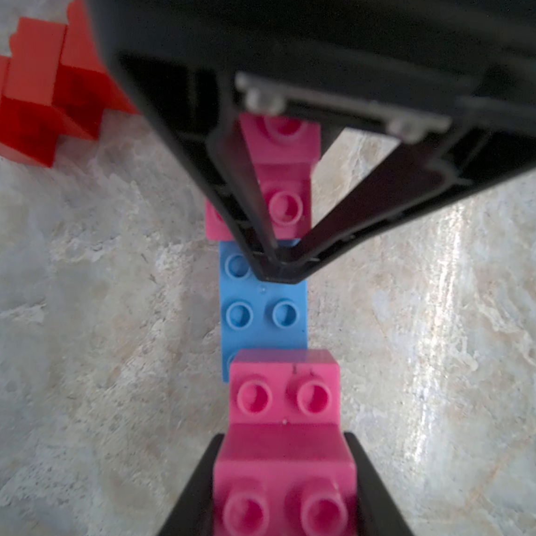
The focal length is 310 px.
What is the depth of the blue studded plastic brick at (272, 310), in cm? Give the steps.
Actual size ≈ 3.1 cm
Edges: (220, 312), (306, 309)
Size in the image = √((306 - 220)² + (312 - 309)²) = 86 px
Depth = focal length × actual size / size in the image = 310 × 3.1 / 86 = 11.2 cm
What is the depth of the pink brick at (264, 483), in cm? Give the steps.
Actual size ≈ 3.2 cm
Edges: (213, 483), (355, 483)
Size in the image = 355 - 213 = 142 px
Depth = focal length × actual size / size in the image = 310 × 3.2 / 142 = 7.0 cm
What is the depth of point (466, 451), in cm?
15.0
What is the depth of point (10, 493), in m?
0.15
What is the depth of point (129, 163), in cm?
15.4
